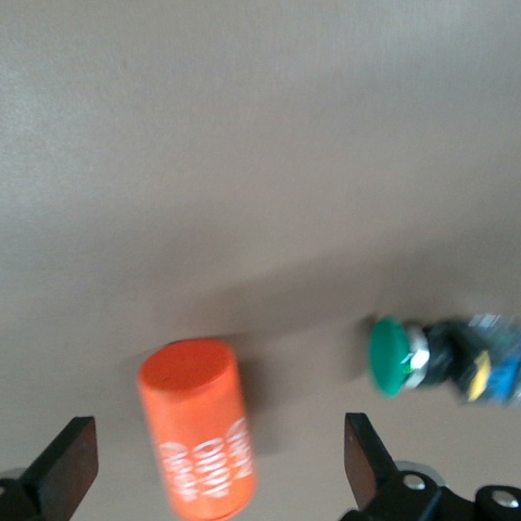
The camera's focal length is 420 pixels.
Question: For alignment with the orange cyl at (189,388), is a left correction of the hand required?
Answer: Yes

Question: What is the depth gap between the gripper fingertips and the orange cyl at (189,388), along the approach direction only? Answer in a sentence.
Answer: The orange cyl at (189,388) lies ahead of the gripper tips, along the gripper axis, by 0.8 inches.

